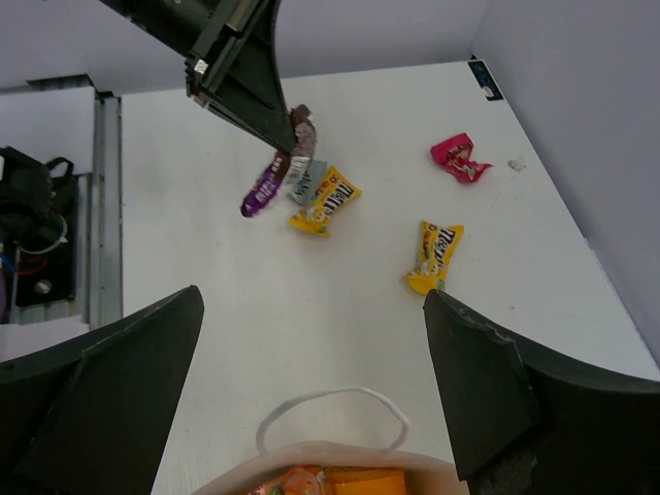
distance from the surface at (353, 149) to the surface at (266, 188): 361 millimetres
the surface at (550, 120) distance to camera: 684 millimetres
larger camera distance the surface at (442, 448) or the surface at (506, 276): the surface at (506, 276)
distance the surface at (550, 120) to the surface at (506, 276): 297 millimetres
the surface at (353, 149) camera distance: 690 millimetres
